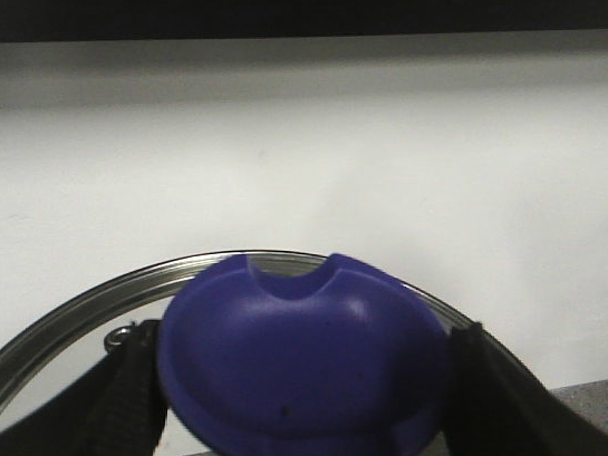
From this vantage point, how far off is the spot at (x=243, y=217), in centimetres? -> 31.6
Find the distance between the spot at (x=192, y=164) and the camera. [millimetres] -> 293
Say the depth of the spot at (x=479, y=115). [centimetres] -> 32.1
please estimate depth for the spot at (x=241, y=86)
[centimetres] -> 28.0
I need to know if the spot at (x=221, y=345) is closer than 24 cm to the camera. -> yes
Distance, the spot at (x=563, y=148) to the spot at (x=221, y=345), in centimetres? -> 30.8
